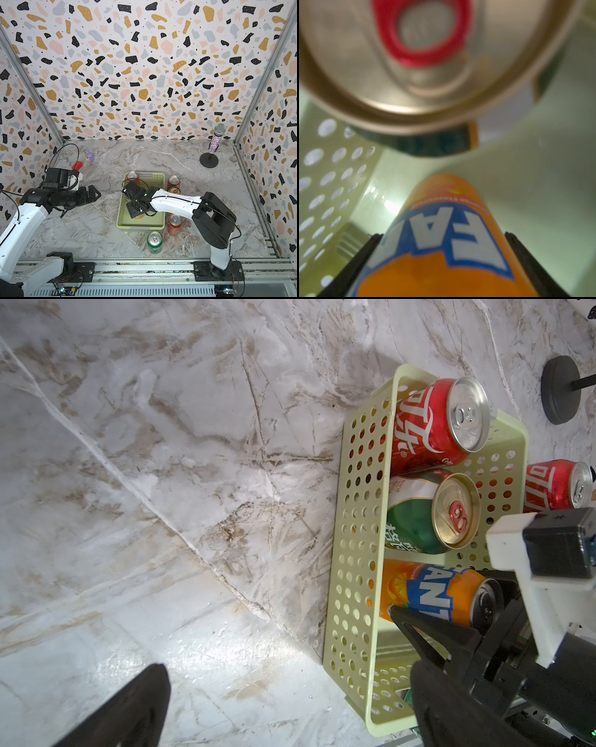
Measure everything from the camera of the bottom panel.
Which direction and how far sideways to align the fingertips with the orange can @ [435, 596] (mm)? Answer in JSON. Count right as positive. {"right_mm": 126}
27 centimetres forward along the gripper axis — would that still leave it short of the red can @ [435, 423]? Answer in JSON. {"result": false}
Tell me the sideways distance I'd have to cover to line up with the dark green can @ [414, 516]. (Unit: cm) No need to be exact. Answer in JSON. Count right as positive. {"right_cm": 9}
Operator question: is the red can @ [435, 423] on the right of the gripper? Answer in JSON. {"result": true}
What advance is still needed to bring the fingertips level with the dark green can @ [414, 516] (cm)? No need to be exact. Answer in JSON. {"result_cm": 11}
